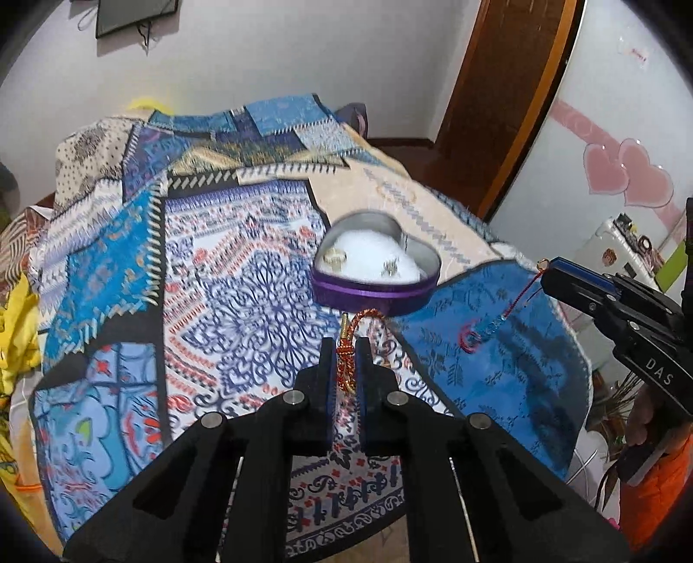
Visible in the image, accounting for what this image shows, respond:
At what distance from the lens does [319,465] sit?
119 millimetres

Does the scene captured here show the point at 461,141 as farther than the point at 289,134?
Yes

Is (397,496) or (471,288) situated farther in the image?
(471,288)

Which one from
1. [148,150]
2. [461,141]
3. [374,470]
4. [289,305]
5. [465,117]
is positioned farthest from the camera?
[461,141]

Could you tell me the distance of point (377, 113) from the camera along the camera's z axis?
1.57 meters

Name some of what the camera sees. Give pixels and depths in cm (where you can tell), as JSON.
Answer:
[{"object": "gold ring", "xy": [336, 258]}, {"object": "red-and-gold braided bracelet", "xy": [346, 355]}, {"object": "bed", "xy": [534, 368], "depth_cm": 17.4}, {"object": "blue patchwork blanket", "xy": [208, 260], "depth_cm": 20.9}, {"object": "purple heart-shaped tin", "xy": [375, 277]}]

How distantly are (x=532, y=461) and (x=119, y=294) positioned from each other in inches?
10.40

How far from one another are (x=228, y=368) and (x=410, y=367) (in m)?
0.12

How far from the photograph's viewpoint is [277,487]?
0.146ft

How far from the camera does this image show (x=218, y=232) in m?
0.23

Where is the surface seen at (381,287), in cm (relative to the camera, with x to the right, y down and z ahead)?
(2.4, 0.6, 18.1)

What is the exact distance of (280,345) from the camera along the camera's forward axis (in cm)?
17.1

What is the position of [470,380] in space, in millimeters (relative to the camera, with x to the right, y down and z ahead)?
(90, 74, 170)

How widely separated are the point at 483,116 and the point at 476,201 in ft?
2.14

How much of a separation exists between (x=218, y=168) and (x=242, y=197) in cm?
6.0

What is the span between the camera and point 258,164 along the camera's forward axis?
293 mm

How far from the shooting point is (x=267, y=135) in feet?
1.86

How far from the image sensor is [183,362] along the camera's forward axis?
0.14 m
